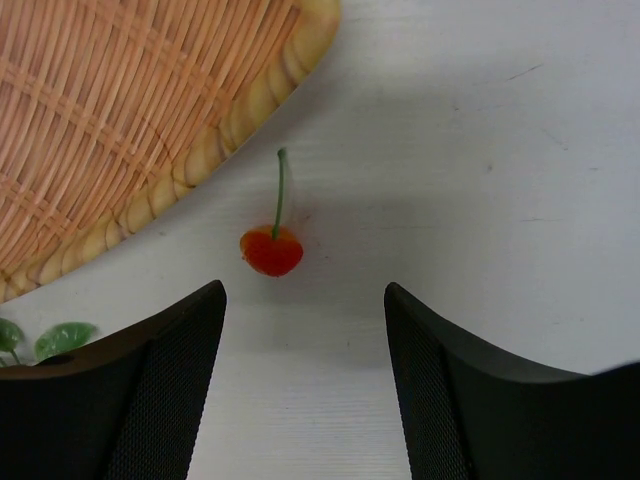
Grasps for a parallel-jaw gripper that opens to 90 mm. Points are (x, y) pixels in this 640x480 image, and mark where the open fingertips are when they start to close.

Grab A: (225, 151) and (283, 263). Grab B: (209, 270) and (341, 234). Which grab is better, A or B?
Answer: B

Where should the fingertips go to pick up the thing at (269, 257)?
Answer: [[252, 205], [286, 284]]

